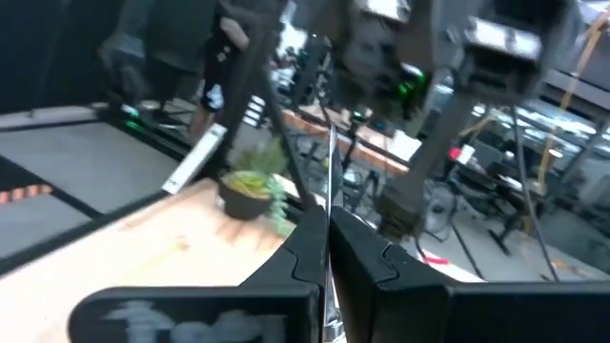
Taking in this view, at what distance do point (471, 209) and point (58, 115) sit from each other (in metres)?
4.17

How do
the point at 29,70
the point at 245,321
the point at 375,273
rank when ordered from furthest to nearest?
the point at 29,70 > the point at 375,273 > the point at 245,321

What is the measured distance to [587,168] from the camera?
3752mm

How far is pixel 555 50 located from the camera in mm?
163

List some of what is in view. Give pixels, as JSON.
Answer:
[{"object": "thin metal blade", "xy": [329, 205]}]

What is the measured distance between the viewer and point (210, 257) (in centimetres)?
40.5

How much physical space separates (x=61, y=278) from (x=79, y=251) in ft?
0.13

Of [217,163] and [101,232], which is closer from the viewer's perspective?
[101,232]

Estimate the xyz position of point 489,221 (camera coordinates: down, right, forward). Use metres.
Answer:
(0.652, 2.329, 3.873)

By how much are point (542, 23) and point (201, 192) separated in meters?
0.50

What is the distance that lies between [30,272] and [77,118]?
2.66 metres

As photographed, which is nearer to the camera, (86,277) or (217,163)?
(86,277)

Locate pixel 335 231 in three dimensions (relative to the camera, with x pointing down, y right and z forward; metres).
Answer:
(0.018, 0.009, 0.089)

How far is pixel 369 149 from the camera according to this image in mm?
1616

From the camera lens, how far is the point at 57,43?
225.7 cm

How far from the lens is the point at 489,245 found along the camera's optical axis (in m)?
3.46

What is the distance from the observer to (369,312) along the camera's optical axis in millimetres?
65

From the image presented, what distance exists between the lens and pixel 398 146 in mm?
1768
